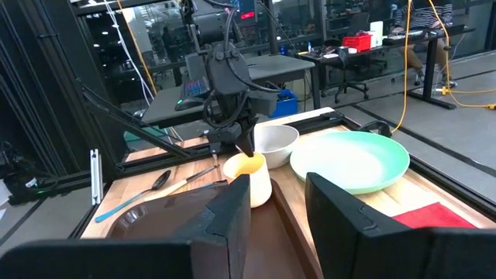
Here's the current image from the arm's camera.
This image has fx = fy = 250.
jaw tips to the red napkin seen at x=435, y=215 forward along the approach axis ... 24.1cm
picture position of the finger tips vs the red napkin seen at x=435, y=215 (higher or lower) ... Higher
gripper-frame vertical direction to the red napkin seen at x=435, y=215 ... Down
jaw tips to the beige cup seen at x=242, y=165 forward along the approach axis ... 37.7cm
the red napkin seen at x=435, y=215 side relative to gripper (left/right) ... Right
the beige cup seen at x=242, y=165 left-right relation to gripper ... Left
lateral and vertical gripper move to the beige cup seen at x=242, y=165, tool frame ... 3.4cm to the left; 17.7cm down
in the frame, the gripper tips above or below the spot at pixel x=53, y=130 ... Below
